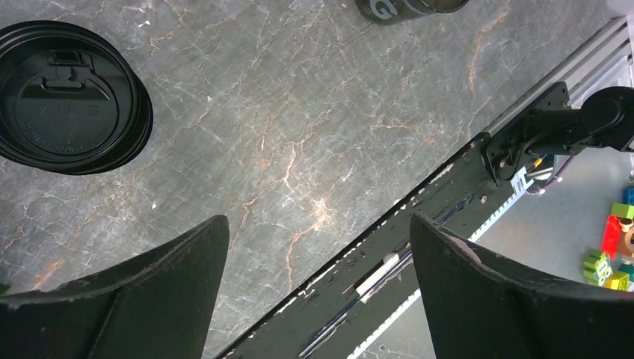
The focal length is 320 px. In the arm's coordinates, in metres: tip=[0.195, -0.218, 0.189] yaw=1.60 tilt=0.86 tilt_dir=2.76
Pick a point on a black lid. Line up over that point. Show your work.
Black lid: pixel (75, 106)
Where the gripper would land: (241, 180)
Gap right in the picture ≈ -0.116 m
Gap up in the picture ≈ 0.060 m
Picture right, in the arm's axes = (cos(yaw), sin(yaw)) = (cos(1.60), sin(1.60)) = (-0.029, 1.000)
Picture up, in the arm's axes = (-sin(yaw), cos(yaw)) = (-1.000, -0.029)
Move = gap right · picture right + gap up · picture up = -0.116 · (-0.029, 1.000) + 0.060 · (-1.000, -0.029) = (-0.057, -0.118) m
New position = tip + move = (0.195, -0.218) + (-0.057, -0.118) = (0.138, -0.336) m
Distance to move = √((-0.057)² + (-0.118)²) = 0.131 m
Lined up before the move (within 0.02 m)? 0.131 ≥ 0.02, so no
